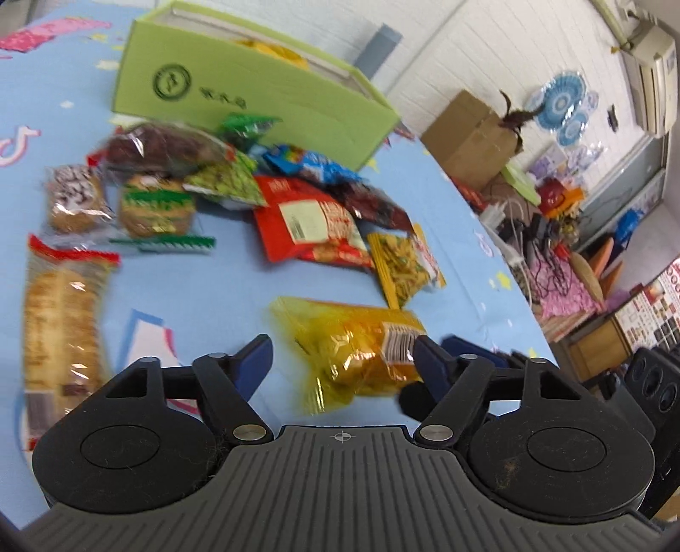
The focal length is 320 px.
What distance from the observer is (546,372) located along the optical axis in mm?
80

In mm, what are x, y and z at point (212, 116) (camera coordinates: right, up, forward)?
(-123, 137, 249)

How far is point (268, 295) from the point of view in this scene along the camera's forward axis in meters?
0.197

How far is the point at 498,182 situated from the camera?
0.987 m

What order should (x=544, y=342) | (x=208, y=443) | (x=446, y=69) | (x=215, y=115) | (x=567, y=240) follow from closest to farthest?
1. (x=208, y=443)
2. (x=215, y=115)
3. (x=544, y=342)
4. (x=446, y=69)
5. (x=567, y=240)

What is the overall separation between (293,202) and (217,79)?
0.135 metres

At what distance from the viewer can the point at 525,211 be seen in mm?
995

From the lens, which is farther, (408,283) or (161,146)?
(408,283)

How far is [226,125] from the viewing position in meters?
0.225

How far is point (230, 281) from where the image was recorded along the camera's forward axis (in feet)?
0.613

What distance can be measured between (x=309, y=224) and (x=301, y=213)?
0.41 inches

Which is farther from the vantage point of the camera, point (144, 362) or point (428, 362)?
point (428, 362)

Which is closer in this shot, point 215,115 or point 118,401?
point 118,401

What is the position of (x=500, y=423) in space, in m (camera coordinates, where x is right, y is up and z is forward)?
(0.035, -0.036, 0.060)

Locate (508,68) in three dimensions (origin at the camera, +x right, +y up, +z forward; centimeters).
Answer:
(53.4, 65.5, 80.1)

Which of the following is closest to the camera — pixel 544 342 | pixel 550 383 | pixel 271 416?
pixel 550 383

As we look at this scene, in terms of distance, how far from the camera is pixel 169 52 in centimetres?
18.3

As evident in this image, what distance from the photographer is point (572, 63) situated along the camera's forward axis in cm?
79.9

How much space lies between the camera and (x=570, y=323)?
1.364 m

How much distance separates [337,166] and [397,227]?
7.5 centimetres

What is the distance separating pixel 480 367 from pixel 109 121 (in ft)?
1.019

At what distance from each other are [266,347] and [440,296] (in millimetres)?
228

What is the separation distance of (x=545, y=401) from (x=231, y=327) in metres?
0.156
